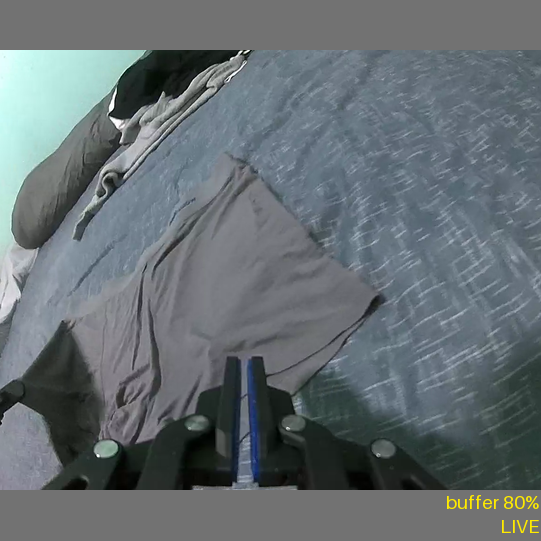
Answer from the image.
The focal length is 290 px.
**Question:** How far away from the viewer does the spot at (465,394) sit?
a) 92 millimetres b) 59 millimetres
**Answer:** a

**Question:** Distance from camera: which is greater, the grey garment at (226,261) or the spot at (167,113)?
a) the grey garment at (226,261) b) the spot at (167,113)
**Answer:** b

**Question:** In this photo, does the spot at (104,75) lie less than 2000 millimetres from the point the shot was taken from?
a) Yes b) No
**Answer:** a

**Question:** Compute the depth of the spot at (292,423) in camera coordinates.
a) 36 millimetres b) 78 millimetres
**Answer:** b

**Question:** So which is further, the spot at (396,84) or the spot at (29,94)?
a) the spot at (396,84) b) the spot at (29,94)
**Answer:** b

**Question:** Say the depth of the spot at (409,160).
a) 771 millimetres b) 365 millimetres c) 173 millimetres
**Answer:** c

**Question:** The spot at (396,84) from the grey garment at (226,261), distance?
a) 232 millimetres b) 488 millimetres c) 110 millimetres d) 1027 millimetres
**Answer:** a

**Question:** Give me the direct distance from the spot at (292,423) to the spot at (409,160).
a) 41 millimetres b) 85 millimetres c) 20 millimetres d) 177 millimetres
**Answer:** d

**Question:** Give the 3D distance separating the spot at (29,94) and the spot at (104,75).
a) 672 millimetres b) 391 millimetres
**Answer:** b

